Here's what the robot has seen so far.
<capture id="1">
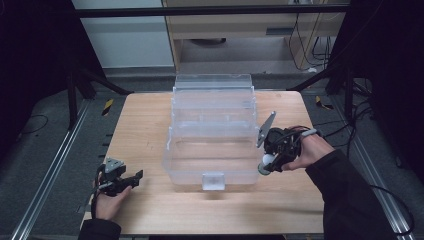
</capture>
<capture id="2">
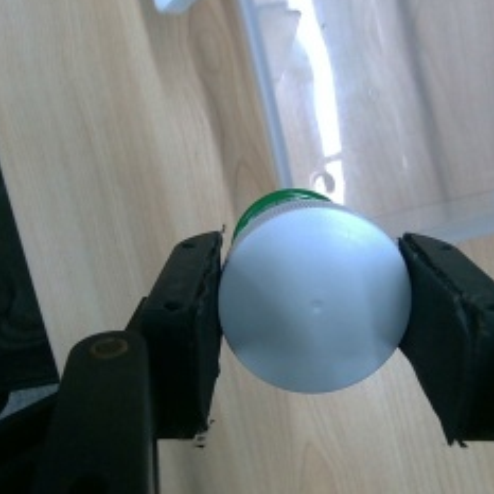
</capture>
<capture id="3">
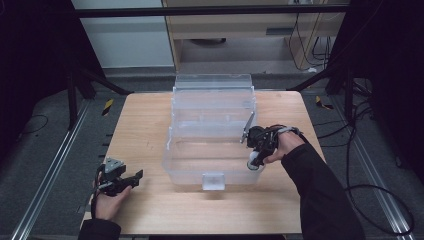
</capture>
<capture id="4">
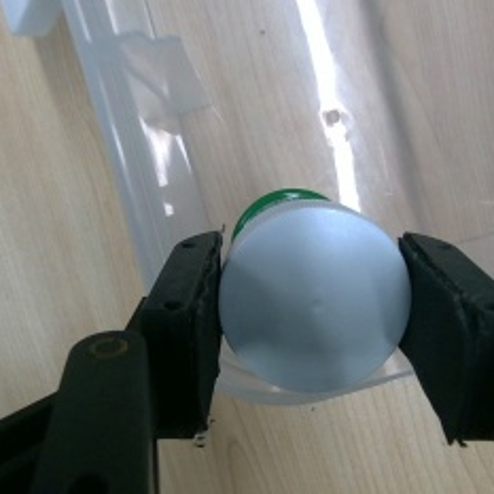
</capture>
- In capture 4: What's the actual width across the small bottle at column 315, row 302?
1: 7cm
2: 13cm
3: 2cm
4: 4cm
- 4
